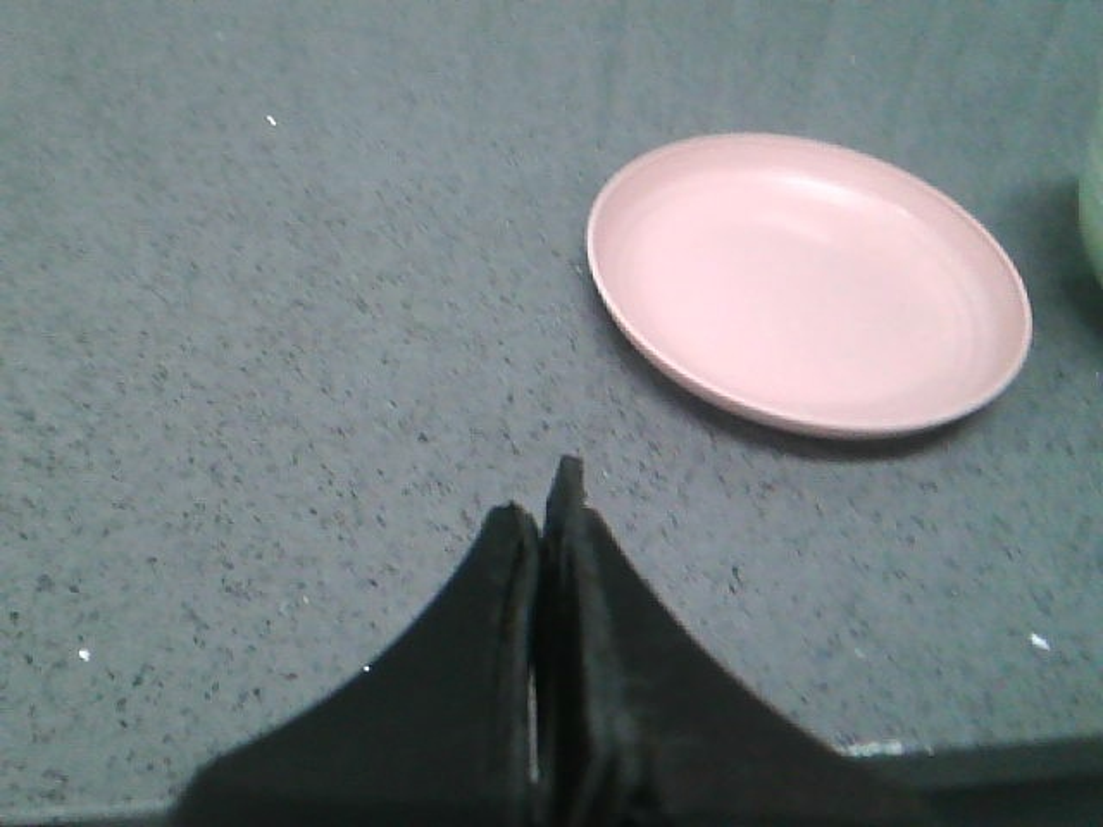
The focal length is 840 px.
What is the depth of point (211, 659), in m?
0.270
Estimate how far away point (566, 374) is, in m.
0.366
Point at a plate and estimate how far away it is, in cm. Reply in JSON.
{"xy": [802, 283], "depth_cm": 41.2}
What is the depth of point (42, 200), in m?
0.426
